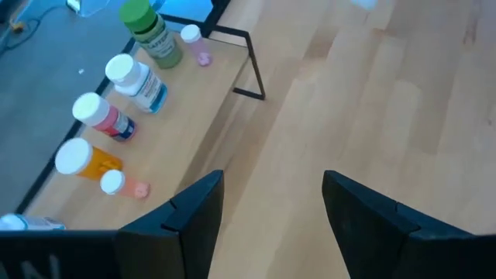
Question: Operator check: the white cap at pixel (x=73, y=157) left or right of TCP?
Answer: left

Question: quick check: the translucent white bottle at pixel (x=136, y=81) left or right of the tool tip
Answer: left

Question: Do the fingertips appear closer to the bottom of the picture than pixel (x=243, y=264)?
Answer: no

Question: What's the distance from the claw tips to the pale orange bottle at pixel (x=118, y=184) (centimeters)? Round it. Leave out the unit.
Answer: 23

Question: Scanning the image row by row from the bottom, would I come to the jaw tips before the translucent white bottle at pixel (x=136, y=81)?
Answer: yes

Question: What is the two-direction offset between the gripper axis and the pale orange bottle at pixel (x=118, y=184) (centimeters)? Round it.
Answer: 16 to the left, 8 down

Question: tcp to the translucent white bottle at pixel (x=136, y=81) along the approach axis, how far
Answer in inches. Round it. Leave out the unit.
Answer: 9

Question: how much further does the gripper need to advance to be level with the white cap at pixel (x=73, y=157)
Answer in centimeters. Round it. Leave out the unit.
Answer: 17

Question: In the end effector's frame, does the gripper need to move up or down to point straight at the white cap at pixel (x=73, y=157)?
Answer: down

